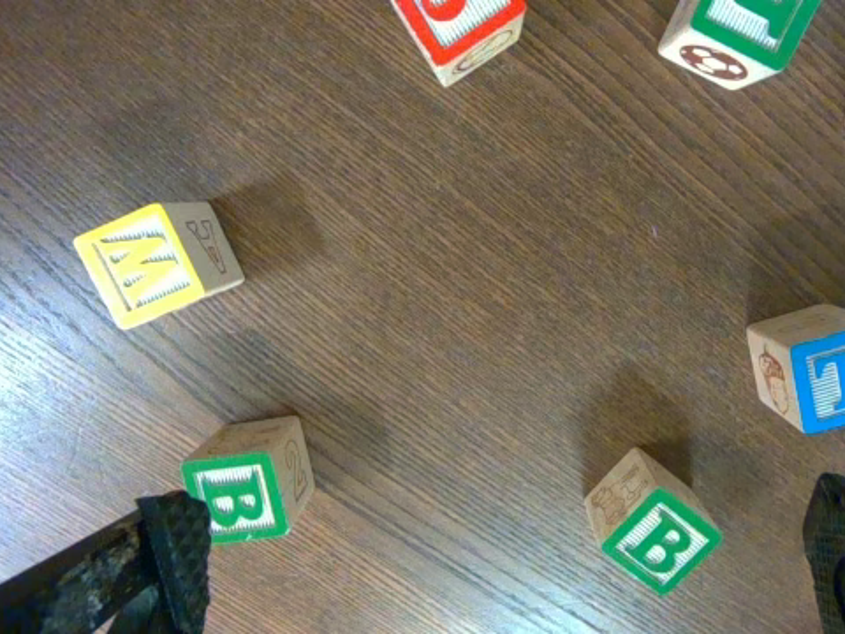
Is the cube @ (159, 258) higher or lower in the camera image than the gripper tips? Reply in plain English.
In the camera image, the cube @ (159, 258) appears higher than the gripper tips.
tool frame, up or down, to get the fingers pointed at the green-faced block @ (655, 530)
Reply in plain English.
In the tool frame, pointing straight at the green-faced block @ (655, 530) requires the gripper to move down.
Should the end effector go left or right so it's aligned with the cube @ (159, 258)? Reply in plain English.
To line up with the cube @ (159, 258), the gripper must shift left.
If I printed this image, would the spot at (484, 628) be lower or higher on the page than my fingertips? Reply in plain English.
The spot at (484, 628) is lower in the image.
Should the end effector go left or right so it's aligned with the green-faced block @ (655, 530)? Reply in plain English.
To line up with the green-faced block @ (655, 530), the gripper must shift right.
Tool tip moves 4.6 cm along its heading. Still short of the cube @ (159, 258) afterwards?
Yes.
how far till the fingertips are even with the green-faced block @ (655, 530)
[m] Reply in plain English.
The approach-axis offset between the TCP and the green-faced block @ (655, 530) is 0.066 m.
